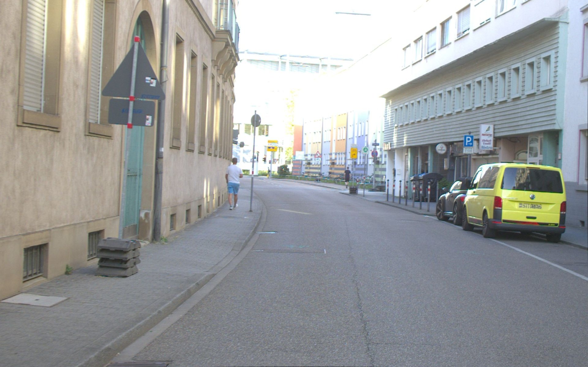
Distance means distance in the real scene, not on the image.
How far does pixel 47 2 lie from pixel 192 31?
9.32 m

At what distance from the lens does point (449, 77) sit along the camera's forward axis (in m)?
51.5

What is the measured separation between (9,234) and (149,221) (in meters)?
8.20

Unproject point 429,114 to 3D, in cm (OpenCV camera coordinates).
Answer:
(733, -344, 5587)

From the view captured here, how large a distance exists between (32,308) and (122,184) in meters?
5.74

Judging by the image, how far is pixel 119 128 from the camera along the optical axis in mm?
15307

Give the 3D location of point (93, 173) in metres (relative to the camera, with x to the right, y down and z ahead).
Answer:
(-2.64, -0.09, 13.98)

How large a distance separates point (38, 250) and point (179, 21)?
8.61 meters

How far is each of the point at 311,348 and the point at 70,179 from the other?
196 inches

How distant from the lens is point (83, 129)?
13330 mm

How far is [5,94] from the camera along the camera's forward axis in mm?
10318

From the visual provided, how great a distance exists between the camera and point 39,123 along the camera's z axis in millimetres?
11406

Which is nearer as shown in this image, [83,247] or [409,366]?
[409,366]

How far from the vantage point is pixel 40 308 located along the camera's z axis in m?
10.2

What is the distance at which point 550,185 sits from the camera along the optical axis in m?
25.3

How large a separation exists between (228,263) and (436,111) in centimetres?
3956

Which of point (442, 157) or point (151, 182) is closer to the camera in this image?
point (151, 182)

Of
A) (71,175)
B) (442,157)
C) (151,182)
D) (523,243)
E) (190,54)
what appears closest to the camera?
(71,175)

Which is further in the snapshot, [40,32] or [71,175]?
[71,175]

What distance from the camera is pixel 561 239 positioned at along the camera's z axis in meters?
26.1

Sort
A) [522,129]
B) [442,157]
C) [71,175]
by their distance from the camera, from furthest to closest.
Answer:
[442,157] > [522,129] > [71,175]

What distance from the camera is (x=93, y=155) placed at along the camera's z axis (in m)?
13.9

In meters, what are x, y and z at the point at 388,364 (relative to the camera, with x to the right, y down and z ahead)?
(0.77, 1.47, 8.40)
